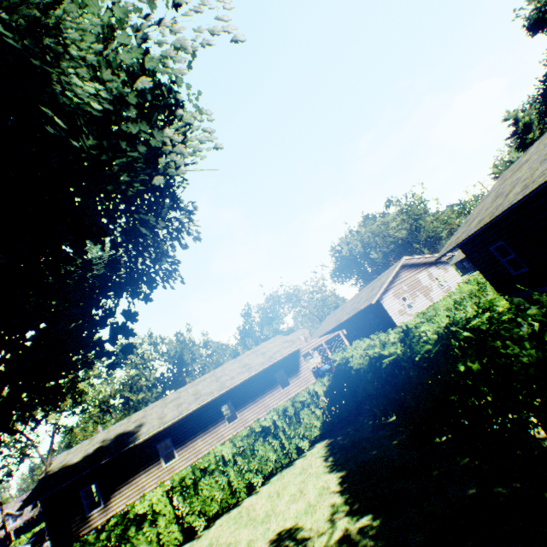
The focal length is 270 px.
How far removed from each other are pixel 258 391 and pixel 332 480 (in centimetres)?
1467

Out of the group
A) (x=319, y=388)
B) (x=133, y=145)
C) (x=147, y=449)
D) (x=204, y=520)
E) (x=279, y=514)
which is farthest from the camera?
(x=147, y=449)

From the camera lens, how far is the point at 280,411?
1293 cm

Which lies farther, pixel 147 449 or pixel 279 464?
pixel 147 449

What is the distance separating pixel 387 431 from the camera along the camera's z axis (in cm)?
991

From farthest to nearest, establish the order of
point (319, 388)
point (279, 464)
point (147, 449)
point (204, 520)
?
1. point (147, 449)
2. point (319, 388)
3. point (279, 464)
4. point (204, 520)

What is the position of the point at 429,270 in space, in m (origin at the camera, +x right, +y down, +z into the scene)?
(16.19, -0.31, 28.39)

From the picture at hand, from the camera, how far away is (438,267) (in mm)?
28828

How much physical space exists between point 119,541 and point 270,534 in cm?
649

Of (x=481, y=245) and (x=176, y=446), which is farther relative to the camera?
(x=176, y=446)

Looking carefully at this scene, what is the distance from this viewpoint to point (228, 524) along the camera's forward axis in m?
10.1

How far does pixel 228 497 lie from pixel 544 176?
1578 cm

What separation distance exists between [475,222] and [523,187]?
342 centimetres

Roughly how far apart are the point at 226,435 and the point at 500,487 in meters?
19.6

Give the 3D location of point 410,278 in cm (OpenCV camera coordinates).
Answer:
(1379, 47, 2750)

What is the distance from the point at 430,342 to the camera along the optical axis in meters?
5.01

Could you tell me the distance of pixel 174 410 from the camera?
21.2 m

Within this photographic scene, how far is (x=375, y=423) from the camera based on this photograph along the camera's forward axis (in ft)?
36.7

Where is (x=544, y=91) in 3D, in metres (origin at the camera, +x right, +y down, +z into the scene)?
(41.51, -27.87, 41.97)

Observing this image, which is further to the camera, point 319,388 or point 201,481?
point 319,388

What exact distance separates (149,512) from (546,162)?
1880cm

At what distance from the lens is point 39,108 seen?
141 inches

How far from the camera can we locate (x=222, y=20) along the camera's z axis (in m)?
8.52
